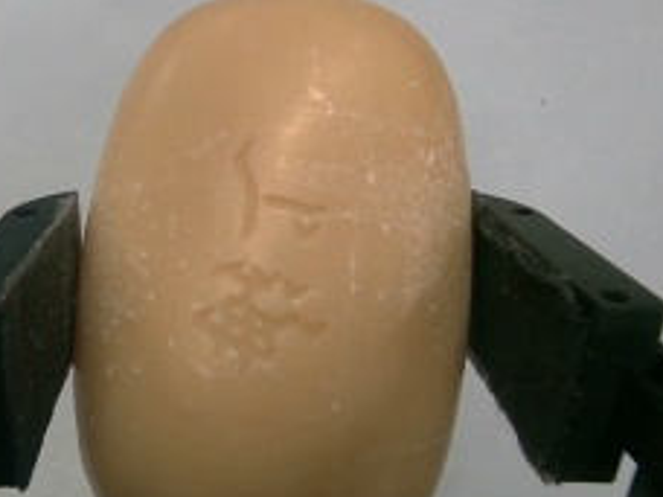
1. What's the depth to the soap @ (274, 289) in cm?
I'd say 7.6 cm.
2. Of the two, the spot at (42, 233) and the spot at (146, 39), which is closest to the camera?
It looks like the spot at (42, 233) is nearer.
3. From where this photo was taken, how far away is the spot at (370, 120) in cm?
About 8.4 cm from the camera.
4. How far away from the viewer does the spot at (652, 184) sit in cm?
About 21.0 cm from the camera.
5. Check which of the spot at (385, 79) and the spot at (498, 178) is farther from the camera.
That would be the spot at (498, 178).
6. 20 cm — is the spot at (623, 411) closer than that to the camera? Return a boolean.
true
